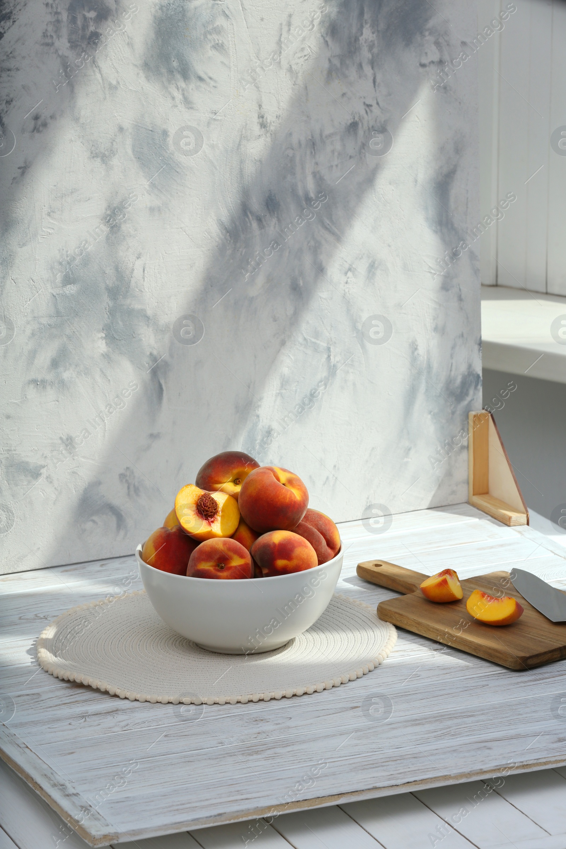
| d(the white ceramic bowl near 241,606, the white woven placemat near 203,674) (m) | 0.09 |
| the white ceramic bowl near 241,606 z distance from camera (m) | 1.33 |
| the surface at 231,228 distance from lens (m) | 1.78 |
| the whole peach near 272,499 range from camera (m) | 1.35 |
